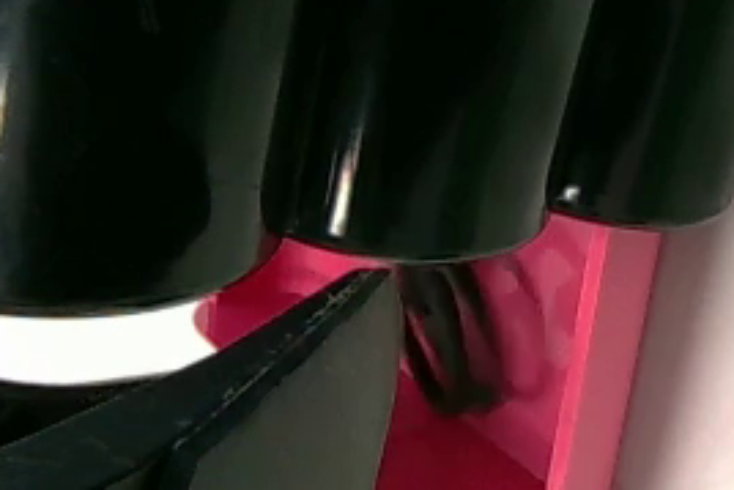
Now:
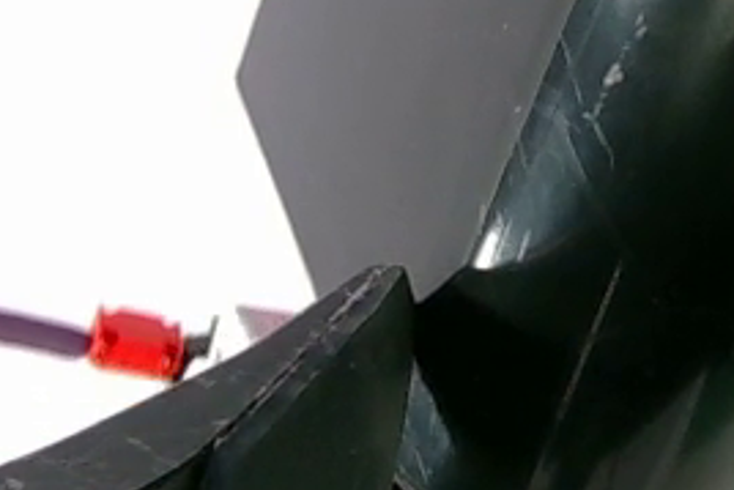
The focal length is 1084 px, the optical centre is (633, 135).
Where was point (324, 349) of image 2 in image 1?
on the gripper
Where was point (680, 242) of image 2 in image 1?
out of view
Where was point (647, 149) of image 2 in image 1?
out of view
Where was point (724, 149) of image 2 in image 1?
out of view
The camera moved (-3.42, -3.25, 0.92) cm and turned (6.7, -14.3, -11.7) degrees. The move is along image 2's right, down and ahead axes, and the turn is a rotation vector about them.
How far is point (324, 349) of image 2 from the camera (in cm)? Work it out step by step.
Match in image 1: it moves with the camera, so can't triangulate
Depth ≈ 11.0 cm
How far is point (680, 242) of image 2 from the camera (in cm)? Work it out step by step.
Match in image 1: out of view, so can't triangulate
Depth ≈ 12.0 cm
